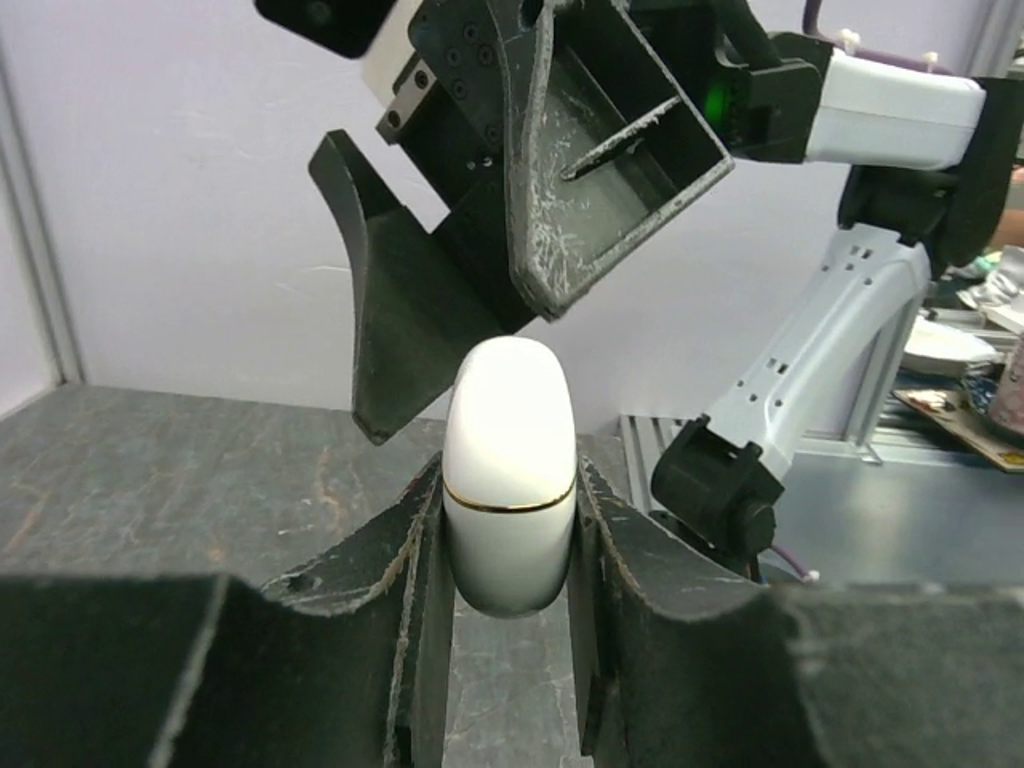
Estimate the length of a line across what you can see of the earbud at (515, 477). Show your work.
True size ≈ 2.3 cm
Edges: (444, 477), (575, 477)
Size in pixels = 575 - 444 = 131 px
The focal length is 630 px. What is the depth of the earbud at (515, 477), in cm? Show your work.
Depth = focal length × true size / size in pixels = 630 × 2.3 / 131 = 11.1 cm
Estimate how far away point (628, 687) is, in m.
0.061
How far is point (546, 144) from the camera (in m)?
0.148
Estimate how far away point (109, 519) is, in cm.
56.2
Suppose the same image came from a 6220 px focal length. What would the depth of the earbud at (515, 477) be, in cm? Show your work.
Depth = focal length × true size / size in pixels = 6220 × 2.3 / 131 = 109.2 cm
